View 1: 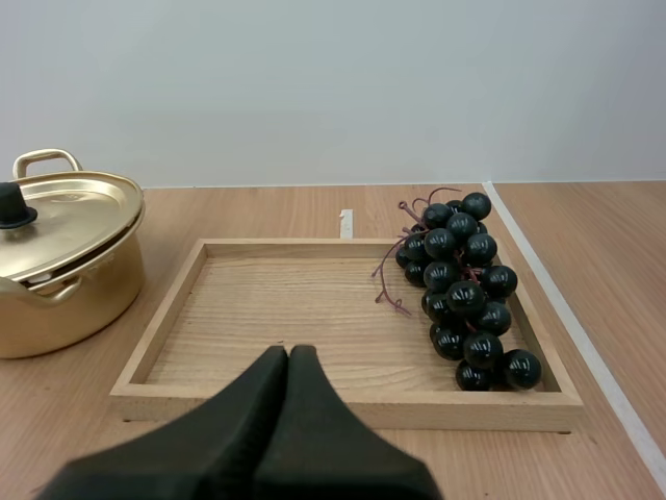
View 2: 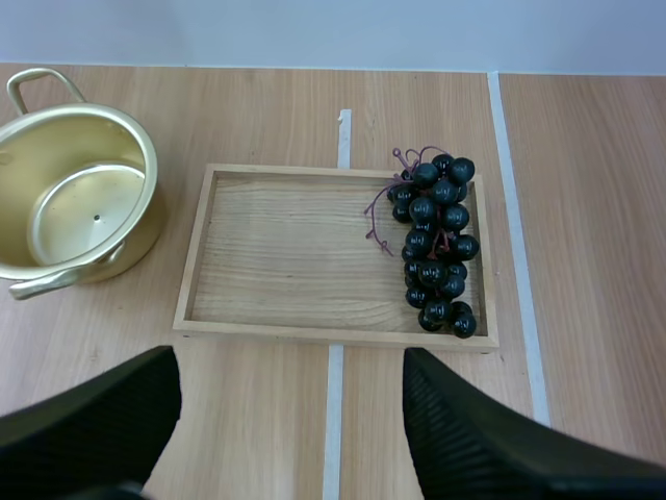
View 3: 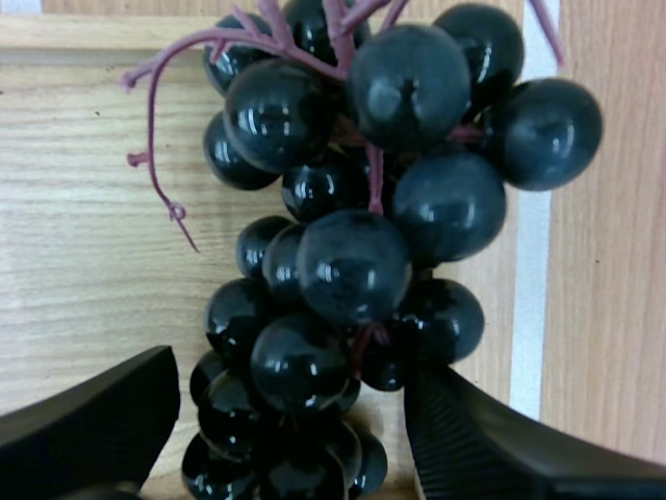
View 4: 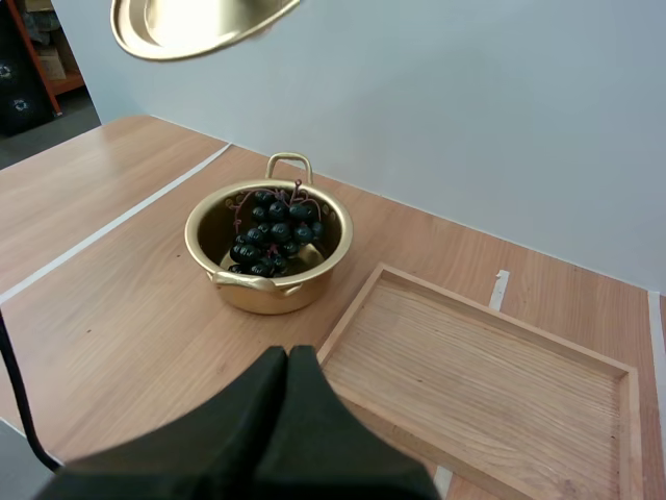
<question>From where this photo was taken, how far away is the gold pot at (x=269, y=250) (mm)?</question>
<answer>426</answer>
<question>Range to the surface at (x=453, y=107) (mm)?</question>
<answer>452</answer>
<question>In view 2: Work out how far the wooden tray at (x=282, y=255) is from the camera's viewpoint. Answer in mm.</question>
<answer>364</answer>
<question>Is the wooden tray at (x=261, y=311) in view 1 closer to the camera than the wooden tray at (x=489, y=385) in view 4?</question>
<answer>yes</answer>
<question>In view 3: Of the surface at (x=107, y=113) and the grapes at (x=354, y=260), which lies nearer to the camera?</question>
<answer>grapes at (x=354, y=260)</answer>
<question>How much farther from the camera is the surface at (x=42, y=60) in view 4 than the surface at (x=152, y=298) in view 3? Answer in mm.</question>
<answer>2008</answer>
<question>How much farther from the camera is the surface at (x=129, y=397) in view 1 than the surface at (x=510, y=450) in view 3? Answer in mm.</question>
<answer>167</answer>
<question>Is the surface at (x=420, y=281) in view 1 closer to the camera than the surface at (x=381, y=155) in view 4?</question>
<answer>yes</answer>
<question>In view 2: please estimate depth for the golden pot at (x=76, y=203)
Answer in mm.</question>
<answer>384</answer>
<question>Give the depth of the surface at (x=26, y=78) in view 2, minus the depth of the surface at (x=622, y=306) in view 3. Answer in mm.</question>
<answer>198</answer>
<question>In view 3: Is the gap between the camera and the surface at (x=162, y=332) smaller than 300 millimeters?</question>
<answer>yes</answer>
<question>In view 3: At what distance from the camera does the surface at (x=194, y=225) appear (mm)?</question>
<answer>126</answer>
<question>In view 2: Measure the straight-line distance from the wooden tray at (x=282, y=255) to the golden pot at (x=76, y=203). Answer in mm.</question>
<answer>208</answer>
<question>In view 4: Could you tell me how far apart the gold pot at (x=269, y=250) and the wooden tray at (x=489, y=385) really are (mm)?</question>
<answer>251</answer>
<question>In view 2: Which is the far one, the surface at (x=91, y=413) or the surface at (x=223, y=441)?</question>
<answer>surface at (x=223, y=441)</answer>
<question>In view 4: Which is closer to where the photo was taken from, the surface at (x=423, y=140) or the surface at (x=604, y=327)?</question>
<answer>surface at (x=604, y=327)</answer>
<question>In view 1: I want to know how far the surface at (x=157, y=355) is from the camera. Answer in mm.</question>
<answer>266</answer>
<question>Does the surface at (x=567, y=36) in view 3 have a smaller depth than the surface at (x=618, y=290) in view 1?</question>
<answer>yes</answer>
